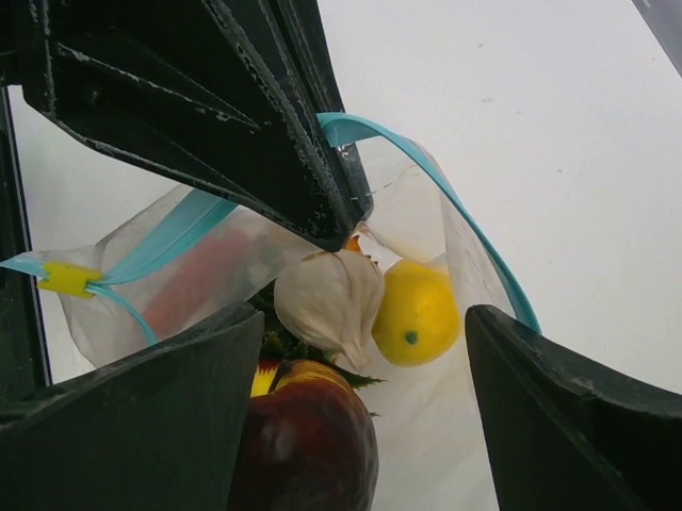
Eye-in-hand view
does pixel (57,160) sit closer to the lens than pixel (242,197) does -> Nope.
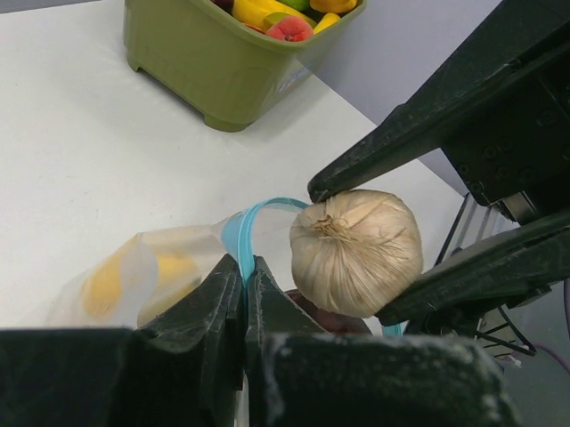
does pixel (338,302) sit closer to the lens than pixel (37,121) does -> Yep.
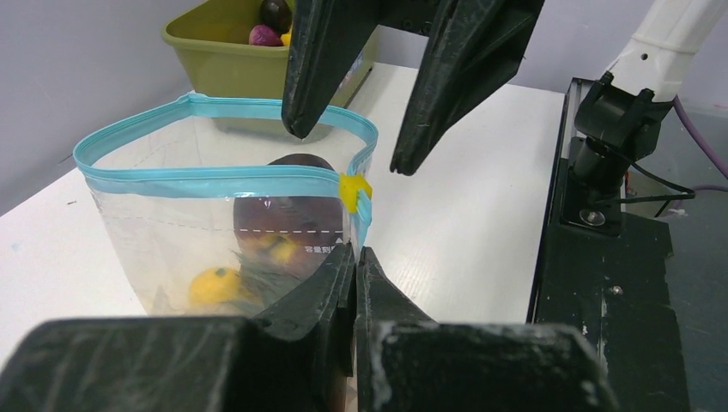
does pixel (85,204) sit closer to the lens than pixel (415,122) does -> Nope.
